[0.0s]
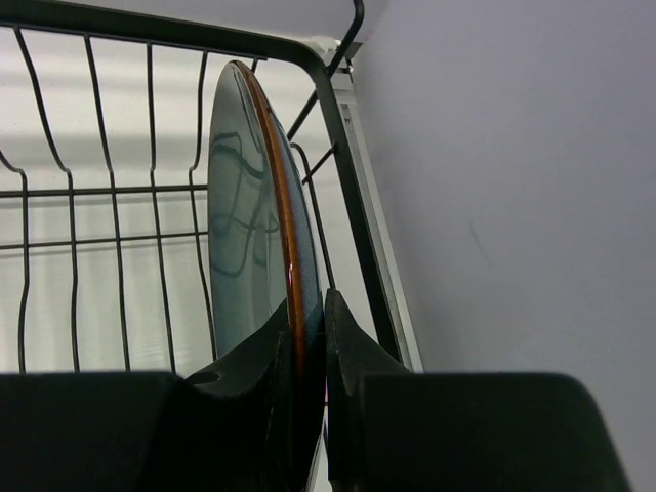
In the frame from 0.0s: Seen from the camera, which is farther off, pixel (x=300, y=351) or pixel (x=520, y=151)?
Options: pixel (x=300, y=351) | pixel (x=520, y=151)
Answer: pixel (x=520, y=151)
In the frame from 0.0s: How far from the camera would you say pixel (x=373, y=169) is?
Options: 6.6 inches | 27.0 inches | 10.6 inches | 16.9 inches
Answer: 16.9 inches
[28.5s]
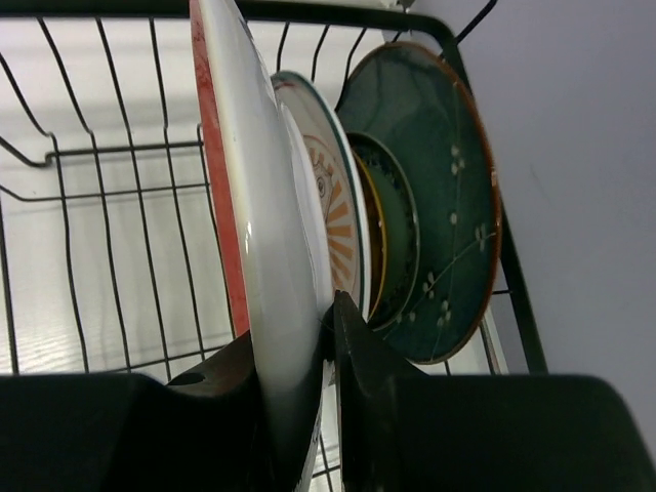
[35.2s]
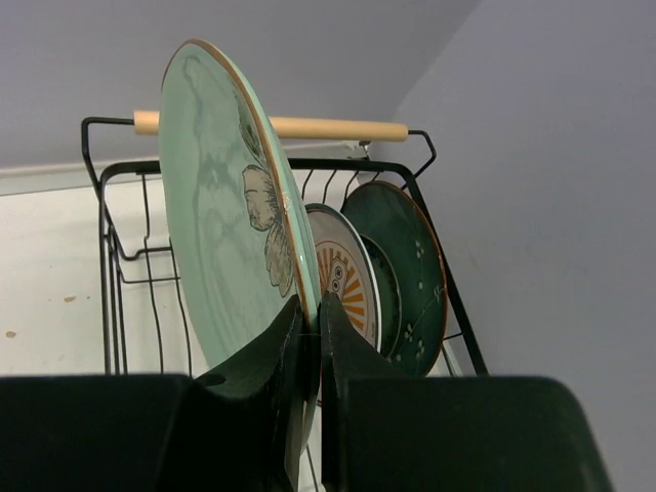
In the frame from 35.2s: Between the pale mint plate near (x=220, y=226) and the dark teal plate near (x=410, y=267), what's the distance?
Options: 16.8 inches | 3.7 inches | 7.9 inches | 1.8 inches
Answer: 7.9 inches
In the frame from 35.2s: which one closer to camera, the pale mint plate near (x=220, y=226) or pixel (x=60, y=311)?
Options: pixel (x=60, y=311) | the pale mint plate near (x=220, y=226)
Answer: the pale mint plate near (x=220, y=226)
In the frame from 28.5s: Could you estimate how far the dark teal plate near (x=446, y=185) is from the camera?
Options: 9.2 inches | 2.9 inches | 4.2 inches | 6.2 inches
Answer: 9.2 inches
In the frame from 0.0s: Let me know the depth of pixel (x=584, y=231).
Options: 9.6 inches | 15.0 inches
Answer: 9.6 inches
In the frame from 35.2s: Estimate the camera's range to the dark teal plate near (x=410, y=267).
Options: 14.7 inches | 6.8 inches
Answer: 14.7 inches
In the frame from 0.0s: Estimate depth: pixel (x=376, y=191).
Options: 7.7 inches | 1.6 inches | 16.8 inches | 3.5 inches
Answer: 16.8 inches
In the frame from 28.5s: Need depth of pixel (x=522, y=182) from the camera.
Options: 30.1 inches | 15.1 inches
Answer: 15.1 inches
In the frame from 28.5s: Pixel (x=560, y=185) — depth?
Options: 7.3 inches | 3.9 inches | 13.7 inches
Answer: 13.7 inches
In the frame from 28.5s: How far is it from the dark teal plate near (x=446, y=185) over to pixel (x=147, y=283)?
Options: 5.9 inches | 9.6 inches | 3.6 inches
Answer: 9.6 inches
